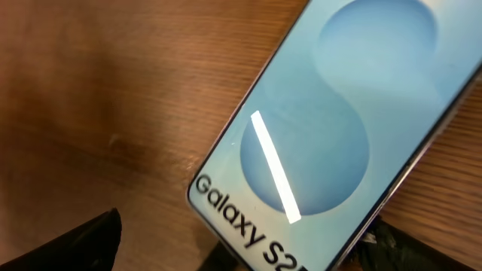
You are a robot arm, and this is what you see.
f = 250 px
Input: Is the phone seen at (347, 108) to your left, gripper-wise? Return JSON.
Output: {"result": false}
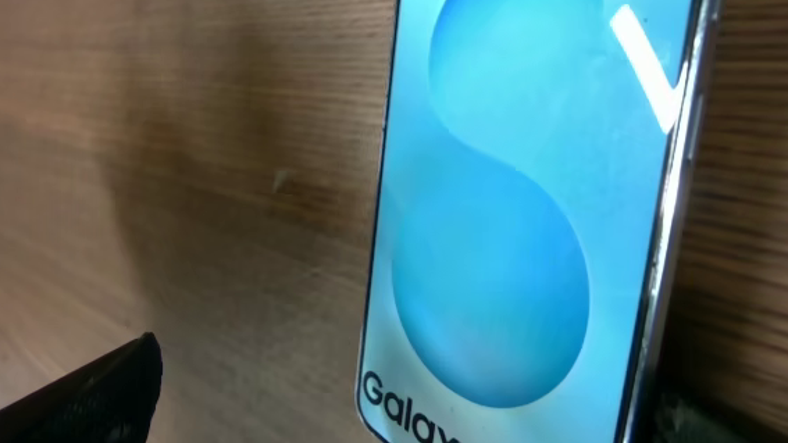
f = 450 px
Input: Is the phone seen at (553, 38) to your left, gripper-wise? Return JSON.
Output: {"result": false}
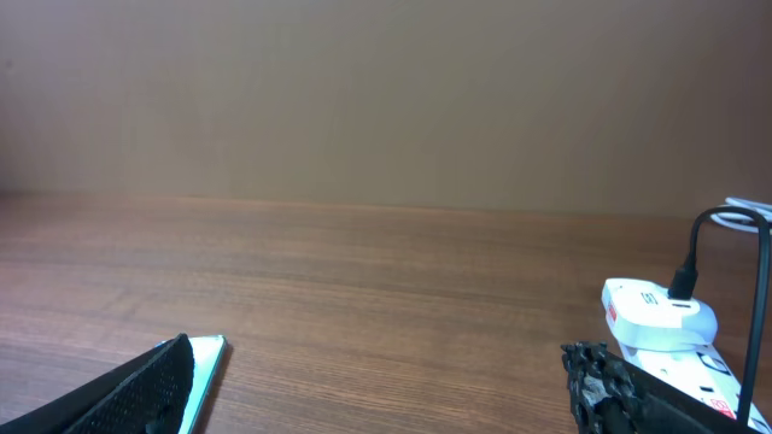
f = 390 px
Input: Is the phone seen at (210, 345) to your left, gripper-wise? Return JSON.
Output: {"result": true}
